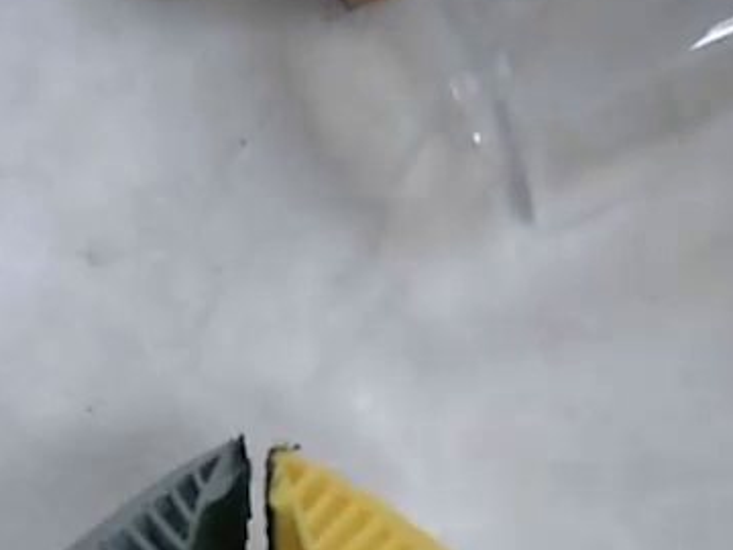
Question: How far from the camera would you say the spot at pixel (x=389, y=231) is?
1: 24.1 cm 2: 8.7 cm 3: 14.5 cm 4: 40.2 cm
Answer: 3

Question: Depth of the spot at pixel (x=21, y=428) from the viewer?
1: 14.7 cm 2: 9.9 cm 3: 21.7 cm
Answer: 1

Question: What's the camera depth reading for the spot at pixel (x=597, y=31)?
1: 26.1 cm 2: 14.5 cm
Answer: 2

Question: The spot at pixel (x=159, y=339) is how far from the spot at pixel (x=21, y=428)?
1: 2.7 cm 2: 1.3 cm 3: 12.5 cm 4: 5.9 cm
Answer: 1

